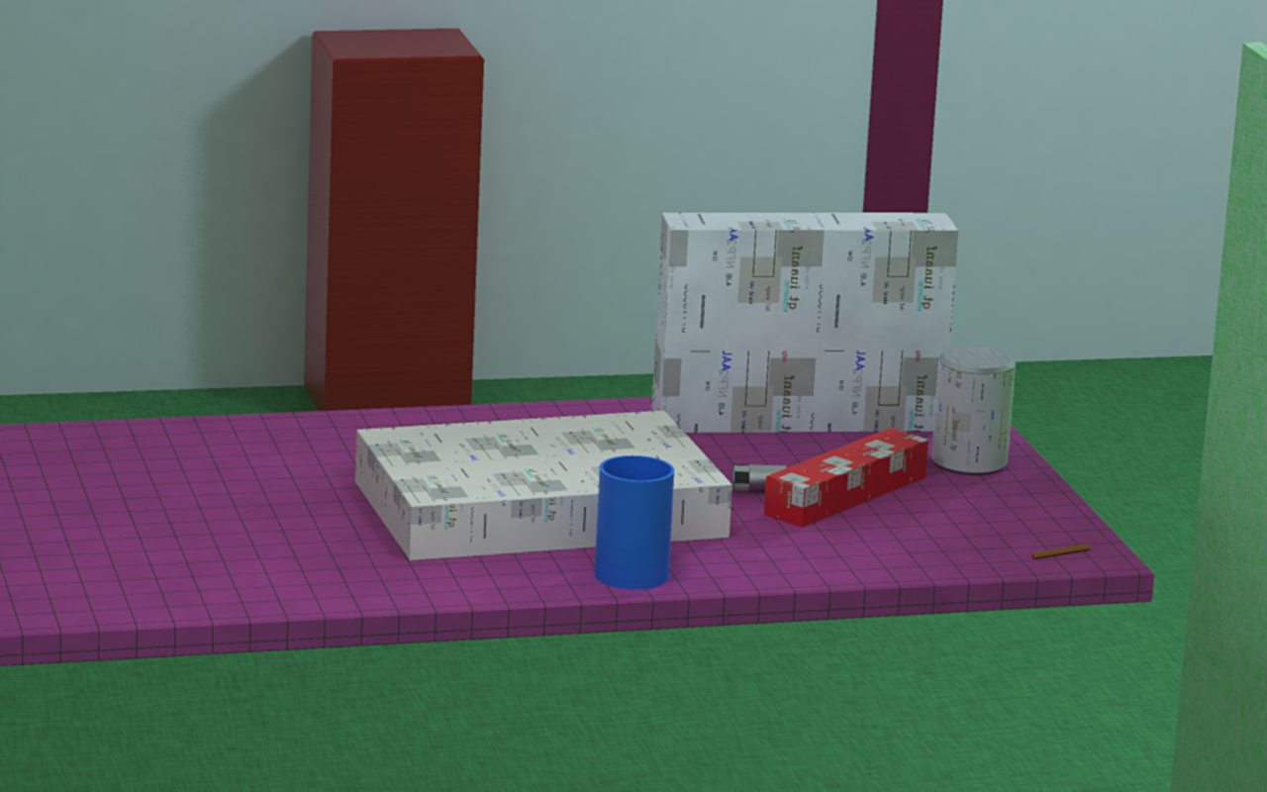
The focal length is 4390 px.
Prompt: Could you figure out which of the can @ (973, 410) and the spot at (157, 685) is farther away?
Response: spot at (157, 685)

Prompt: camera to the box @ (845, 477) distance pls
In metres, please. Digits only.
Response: 4.13

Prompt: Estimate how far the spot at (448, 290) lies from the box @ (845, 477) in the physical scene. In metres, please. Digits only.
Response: 2.35

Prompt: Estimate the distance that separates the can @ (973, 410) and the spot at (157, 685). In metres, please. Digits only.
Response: 1.63

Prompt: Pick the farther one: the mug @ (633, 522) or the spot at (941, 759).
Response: spot at (941, 759)

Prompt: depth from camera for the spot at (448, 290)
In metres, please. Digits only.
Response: 6.42

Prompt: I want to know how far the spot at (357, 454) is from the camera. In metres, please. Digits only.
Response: 4.14

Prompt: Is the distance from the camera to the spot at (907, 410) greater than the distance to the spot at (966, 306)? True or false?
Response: False

